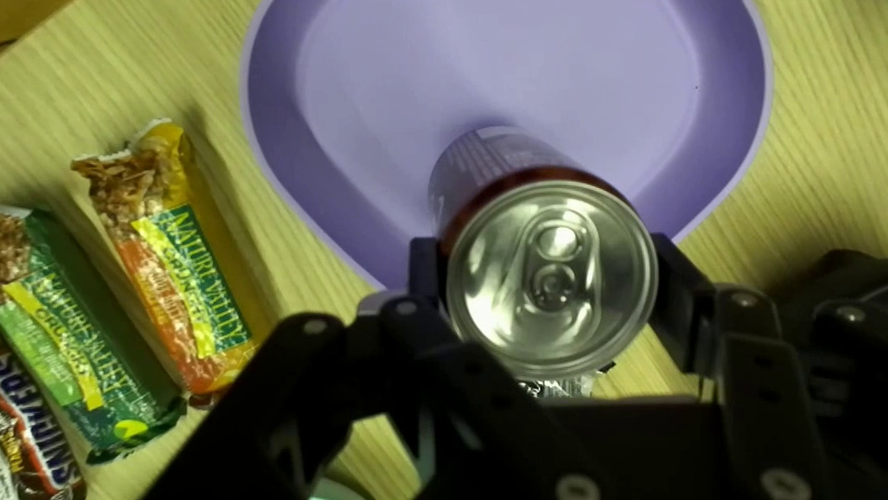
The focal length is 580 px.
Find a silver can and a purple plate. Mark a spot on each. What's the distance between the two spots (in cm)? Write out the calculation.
Silver can: at (545, 241), depth ≈ 15.0 cm
Purple plate: at (574, 31), depth ≈ 24.5 cm
Difference across the image ≈ 8.8 cm
Depth difference = 24.5 − 15.0 = 9.5 cm
Distance = √(difference across the image² + depth difference²) = √(8.8² + 9.5²) = 12.9 cm
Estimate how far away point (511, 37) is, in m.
0.24
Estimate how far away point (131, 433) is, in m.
0.27
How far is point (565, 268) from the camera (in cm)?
15.1
